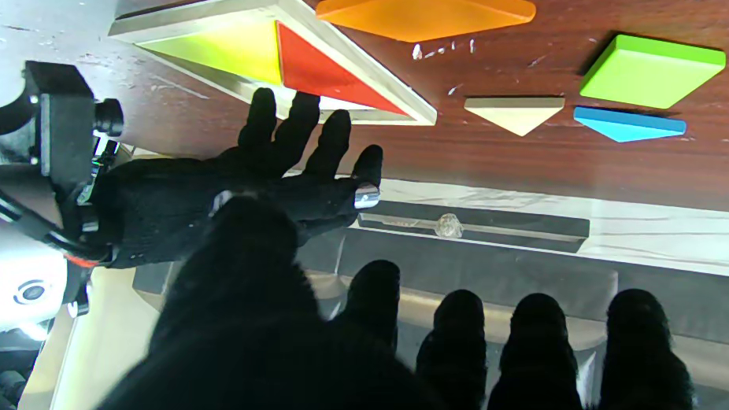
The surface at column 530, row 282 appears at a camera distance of 58 centimetres.
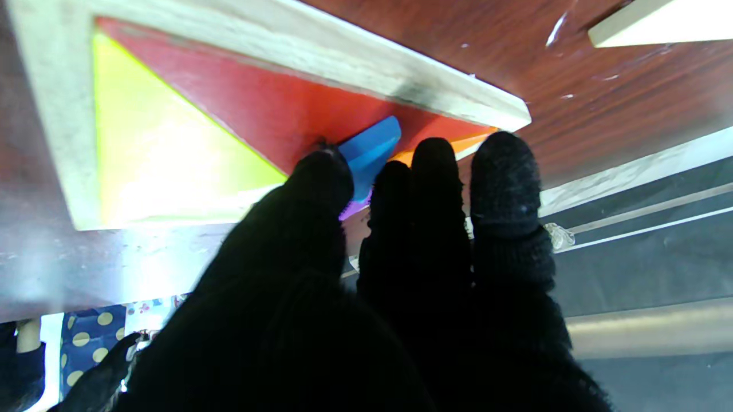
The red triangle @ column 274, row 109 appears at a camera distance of 9 centimetres.
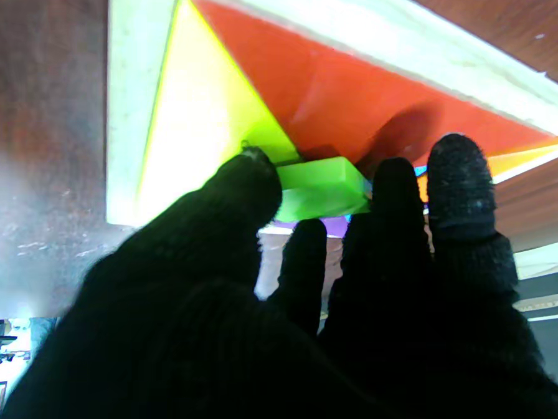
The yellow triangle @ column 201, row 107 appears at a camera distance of 10 centimetres.
